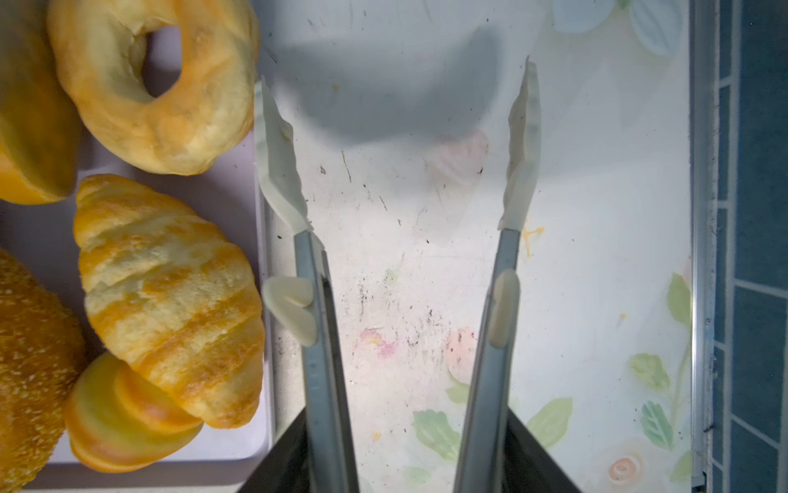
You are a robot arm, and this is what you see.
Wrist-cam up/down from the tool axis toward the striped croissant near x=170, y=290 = up
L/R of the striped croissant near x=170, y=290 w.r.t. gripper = left
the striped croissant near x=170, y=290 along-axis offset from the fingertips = 4.7 cm
